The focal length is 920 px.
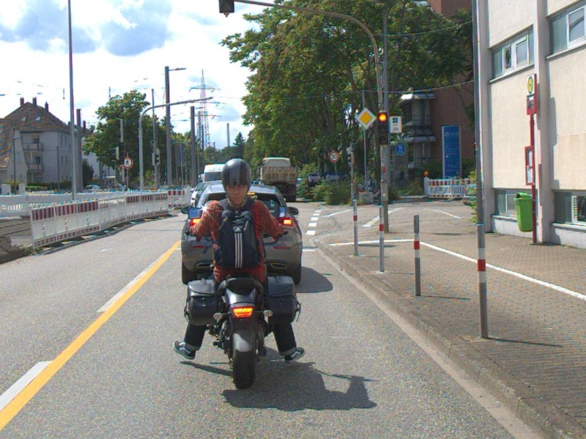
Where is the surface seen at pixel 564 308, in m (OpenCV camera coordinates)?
(2.88, 0.90, 9.90)

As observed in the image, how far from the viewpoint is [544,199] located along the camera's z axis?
18.3m

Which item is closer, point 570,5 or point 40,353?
point 40,353

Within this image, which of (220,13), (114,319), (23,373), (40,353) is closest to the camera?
(23,373)

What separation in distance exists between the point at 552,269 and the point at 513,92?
26.0ft

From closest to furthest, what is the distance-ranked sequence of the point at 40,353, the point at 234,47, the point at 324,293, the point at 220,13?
1. the point at 40,353
2. the point at 324,293
3. the point at 220,13
4. the point at 234,47

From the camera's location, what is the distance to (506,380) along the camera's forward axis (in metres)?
6.59

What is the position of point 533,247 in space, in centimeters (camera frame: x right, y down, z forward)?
(451, 50, 1740)

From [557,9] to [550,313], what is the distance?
9638 millimetres

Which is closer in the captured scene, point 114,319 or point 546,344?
point 546,344

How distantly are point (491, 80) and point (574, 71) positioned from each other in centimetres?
569

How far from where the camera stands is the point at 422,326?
9.46 metres

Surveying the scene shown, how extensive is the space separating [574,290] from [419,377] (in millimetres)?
4610

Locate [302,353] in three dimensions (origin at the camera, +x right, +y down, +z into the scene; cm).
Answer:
(7, 104, 756)

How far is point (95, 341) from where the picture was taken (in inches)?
341

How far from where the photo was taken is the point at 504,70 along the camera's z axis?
69.8 ft

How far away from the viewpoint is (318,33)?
178 ft

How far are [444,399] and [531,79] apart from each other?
504 inches

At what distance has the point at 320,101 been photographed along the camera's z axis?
255 feet

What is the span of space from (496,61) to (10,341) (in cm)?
1603

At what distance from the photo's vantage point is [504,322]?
902 centimetres

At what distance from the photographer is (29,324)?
10102mm

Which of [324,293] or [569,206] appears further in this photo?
[569,206]
